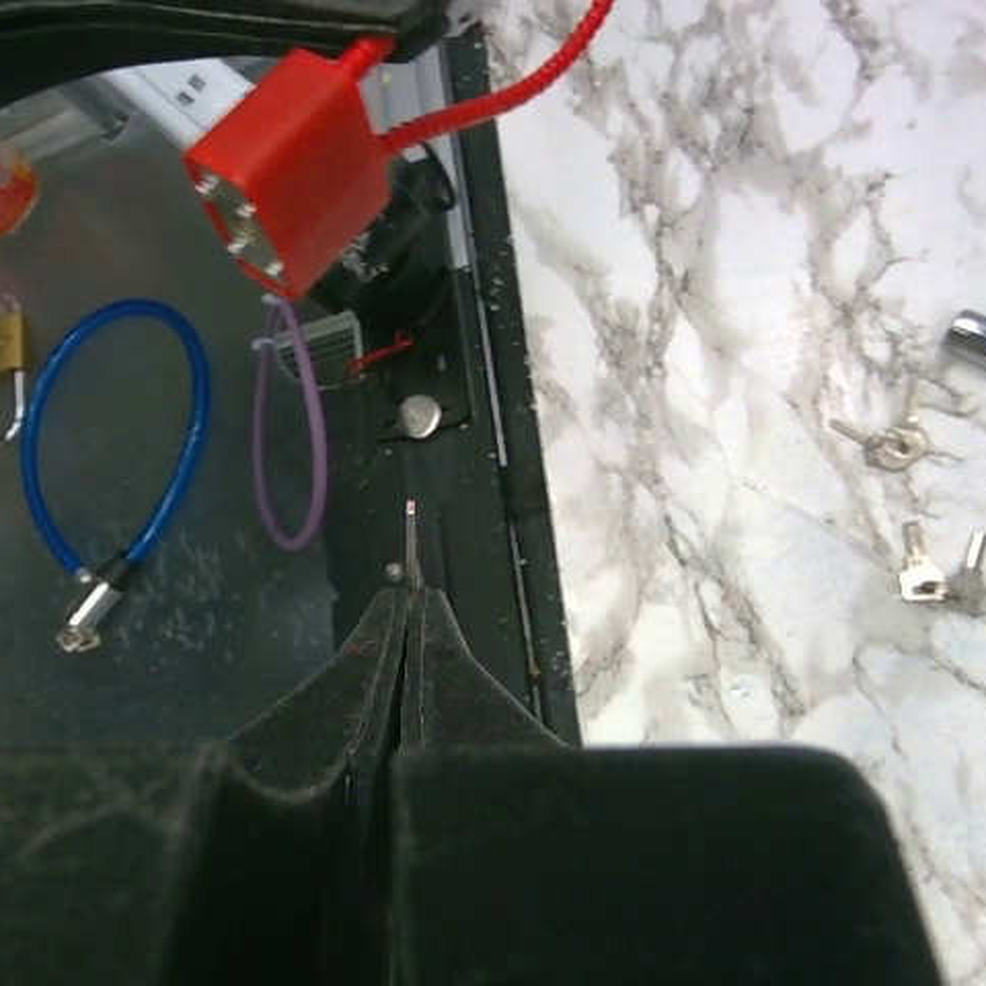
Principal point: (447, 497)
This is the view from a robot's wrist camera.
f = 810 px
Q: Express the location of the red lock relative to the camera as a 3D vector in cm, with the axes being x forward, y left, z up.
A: [13.8, 2.7, 5.6]
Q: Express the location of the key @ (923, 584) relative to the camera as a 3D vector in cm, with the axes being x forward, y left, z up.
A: [40.3, -24.0, -4.4]
